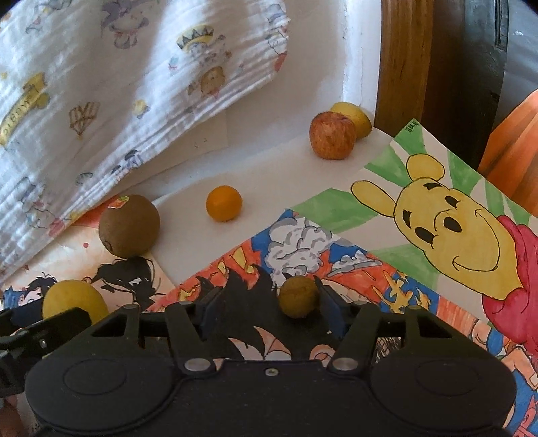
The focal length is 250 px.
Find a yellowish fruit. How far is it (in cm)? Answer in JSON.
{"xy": [352, 111], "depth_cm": 31.2}
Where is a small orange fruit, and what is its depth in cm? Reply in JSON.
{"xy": [225, 201], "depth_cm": 22.5}
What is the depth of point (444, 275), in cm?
17.2
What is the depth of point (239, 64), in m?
0.211
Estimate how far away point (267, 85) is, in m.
0.275
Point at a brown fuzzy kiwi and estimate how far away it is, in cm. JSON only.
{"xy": [129, 228], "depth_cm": 18.8}
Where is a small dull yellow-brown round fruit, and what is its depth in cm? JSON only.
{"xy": [299, 294], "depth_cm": 15.3}
